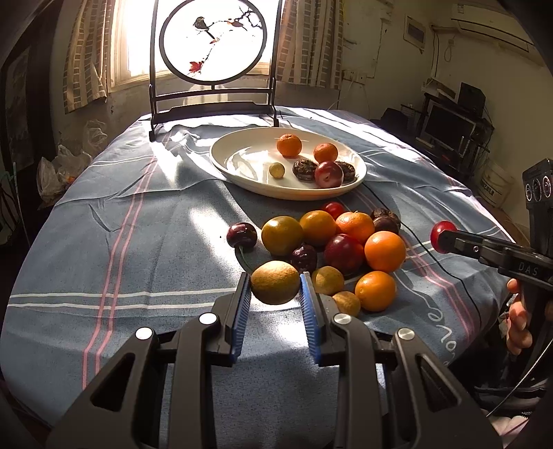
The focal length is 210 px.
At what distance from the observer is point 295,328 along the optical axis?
14.8 cm

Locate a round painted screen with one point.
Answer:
(214, 41)

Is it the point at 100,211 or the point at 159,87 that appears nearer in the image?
the point at 100,211

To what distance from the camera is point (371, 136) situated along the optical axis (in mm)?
596

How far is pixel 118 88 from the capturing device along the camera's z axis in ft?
2.635

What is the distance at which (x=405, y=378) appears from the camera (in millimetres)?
45

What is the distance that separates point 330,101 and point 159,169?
49.75 inches

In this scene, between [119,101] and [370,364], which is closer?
[370,364]

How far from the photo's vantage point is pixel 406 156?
0.493 metres

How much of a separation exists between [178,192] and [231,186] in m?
0.077

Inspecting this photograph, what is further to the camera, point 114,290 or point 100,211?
point 100,211

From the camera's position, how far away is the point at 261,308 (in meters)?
0.161

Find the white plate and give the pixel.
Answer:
[242,173]

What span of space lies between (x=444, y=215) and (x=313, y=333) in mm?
370

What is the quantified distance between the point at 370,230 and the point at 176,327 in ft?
0.644

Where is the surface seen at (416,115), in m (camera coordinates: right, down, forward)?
(1.121, -0.878, 1.228)

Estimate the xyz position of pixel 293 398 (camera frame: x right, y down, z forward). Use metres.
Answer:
(0.011, 0.103, 0.097)

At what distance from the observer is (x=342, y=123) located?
68.5cm

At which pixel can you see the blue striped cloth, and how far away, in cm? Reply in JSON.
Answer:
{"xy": [138, 242], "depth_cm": 19.9}

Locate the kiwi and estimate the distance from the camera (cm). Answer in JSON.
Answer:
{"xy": [275, 282], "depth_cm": 11.0}

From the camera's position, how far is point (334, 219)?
0.226 m
